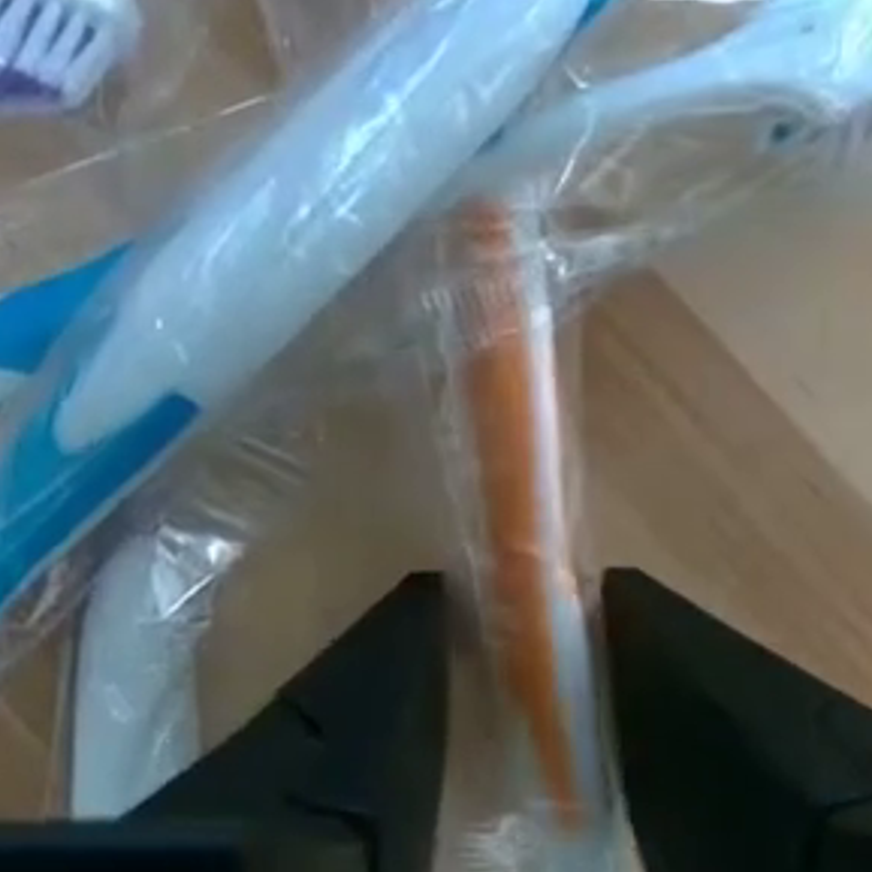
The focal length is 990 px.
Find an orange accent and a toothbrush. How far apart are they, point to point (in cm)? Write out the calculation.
Orange accent: pixel (499, 381), depth ≈ 9.9 cm
Toothbrush: pixel (312, 203), depth ≈ 8.9 cm
Difference across the image ≈ 2.3 cm
Depth difference = 9.9 - 8.9 = 1.0 cm
Distance = √(difference across the image² + depth difference²) = √(2.3² + 1.0²) = 2.5 cm
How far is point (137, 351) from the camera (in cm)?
9.1
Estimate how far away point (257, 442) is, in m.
0.106
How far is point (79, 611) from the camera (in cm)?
10.6
